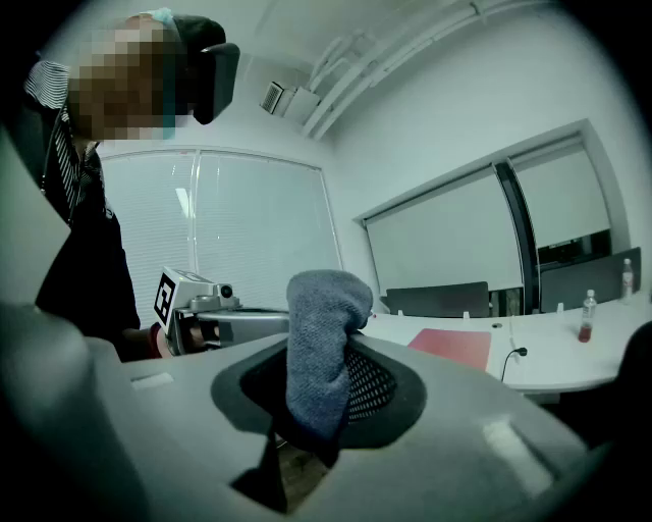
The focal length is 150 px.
I'm wondering how far the grey-blue cloth near x=320, y=336 is from the surface at x=413, y=185. Tell me briefly.
Answer: The distance is about 1.35 metres.
Which is the more distant of the grey-blue cloth near x=320, y=336 and the surface at x=312, y=235? Tell me briefly.
Answer: Probably the surface at x=312, y=235.
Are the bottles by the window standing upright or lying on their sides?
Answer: They are standing upright.
So how far away from us is the surface at x=350, y=226 in this picture? Tell me briefly.
Answer: Estimated at 1.62 metres.
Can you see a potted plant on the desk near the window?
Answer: No, there is no potted plant on that desk.
Please tell me whether the surface at x=385, y=317 or the surface at x=413, y=185 is farther from the camera. Tell me briefly.
Answer: The surface at x=385, y=317.
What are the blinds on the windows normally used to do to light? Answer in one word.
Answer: Block
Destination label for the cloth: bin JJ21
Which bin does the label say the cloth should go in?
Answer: The cloth should go in bin JJ21.
